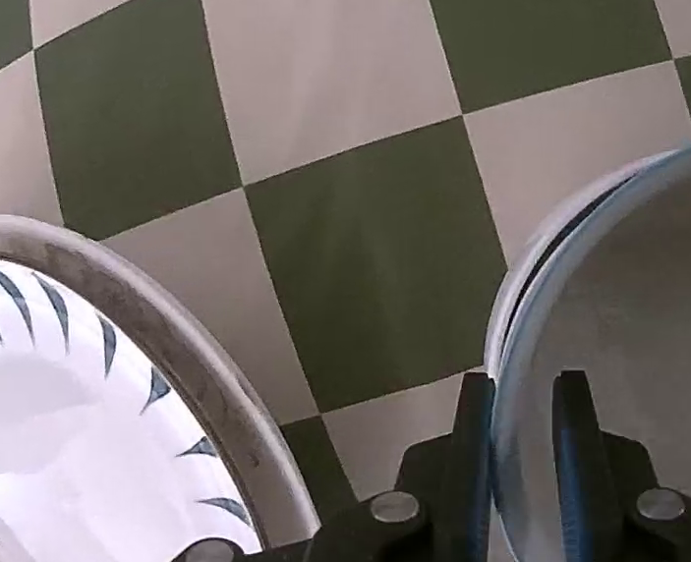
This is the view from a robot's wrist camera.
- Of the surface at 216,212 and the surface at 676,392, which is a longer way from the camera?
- The surface at 216,212, it's more distant.
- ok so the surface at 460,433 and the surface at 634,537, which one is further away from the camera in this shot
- It's the surface at 460,433.
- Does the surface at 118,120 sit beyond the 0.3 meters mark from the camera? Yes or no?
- no
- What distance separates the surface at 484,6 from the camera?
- Roughly 0.175 meters from the viewpoint.
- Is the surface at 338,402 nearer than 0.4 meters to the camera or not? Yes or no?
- yes
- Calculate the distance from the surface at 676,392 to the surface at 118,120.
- It comes to 0.198 meters.
